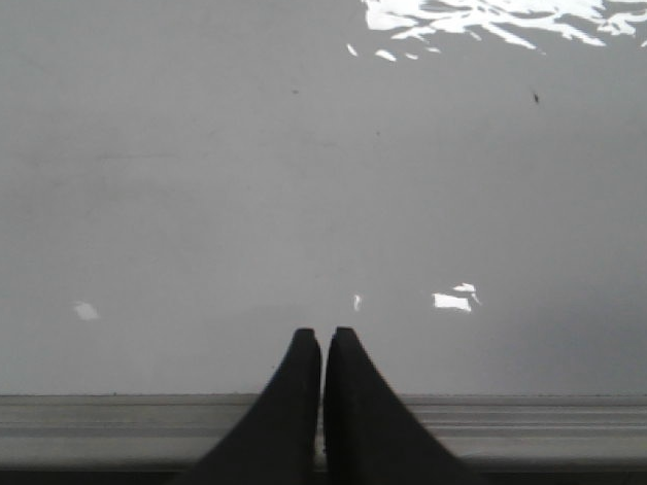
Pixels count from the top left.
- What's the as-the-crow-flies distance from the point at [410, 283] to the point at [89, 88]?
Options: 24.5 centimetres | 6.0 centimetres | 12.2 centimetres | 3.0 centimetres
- 12.2 centimetres
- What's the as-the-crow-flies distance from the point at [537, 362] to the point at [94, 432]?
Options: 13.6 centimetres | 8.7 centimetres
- 13.6 centimetres
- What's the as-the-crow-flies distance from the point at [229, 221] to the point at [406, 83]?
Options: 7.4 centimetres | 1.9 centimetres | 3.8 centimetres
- 7.4 centimetres
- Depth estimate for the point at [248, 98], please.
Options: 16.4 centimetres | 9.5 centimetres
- 16.4 centimetres
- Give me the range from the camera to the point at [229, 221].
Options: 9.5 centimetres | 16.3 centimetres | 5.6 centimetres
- 16.3 centimetres
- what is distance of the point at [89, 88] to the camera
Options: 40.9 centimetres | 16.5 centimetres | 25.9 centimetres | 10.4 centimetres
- 16.5 centimetres
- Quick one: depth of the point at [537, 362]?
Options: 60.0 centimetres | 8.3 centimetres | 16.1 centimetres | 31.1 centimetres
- 16.1 centimetres
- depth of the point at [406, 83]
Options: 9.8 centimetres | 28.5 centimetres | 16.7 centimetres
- 16.7 centimetres
